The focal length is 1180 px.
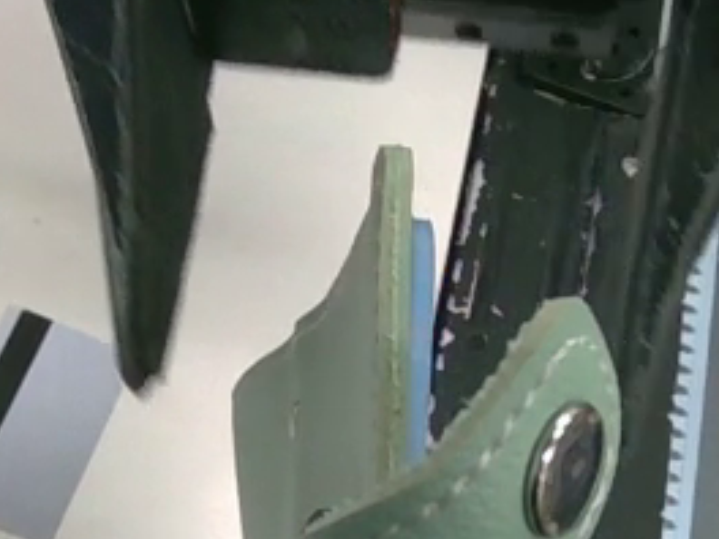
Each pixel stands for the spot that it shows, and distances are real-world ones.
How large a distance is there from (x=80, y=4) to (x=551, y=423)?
0.471ft

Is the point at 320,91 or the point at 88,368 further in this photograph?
the point at 320,91

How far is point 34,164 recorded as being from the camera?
50.6 centimetres

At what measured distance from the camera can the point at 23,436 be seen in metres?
0.452

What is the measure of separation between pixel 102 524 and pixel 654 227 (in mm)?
307

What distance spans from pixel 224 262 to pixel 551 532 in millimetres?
431

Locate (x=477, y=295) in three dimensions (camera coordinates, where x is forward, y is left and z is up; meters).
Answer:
(0.533, -0.054, -0.012)

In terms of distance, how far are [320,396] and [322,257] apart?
1.290ft

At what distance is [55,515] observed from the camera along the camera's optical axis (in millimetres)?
442

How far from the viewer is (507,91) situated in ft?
1.931

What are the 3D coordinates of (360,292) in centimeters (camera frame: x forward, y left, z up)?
(11.9, 0.0, -0.3)

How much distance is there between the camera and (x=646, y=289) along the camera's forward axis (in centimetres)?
19.9

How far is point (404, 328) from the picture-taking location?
4.47 inches

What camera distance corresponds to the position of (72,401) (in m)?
0.464

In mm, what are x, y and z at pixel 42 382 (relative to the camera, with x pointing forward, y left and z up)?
(464, 124, -45)

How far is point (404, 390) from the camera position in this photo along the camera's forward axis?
4.39 inches

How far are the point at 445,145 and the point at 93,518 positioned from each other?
0.241m

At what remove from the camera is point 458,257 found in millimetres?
540

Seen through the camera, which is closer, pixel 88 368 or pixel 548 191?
pixel 88 368

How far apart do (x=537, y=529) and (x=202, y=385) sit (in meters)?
0.406
